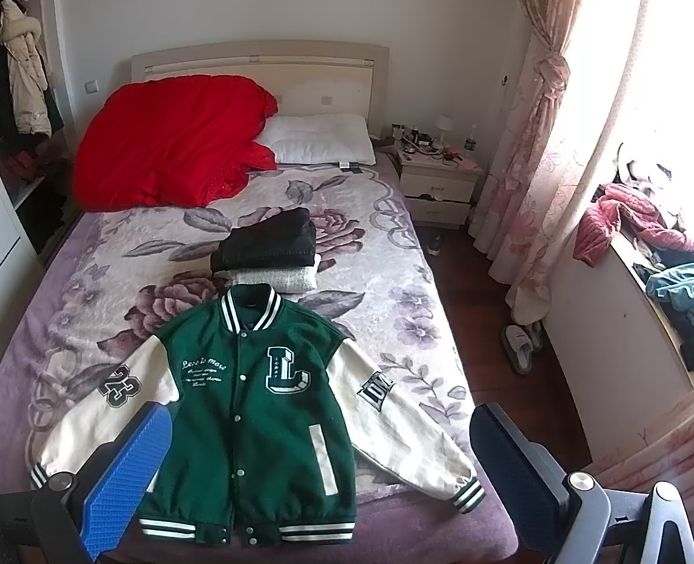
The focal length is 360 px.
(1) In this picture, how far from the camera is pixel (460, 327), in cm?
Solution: roughly 159 centimeters
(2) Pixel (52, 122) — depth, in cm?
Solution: roughly 141 centimeters
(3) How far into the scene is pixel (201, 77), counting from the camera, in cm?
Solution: roughly 138 centimeters
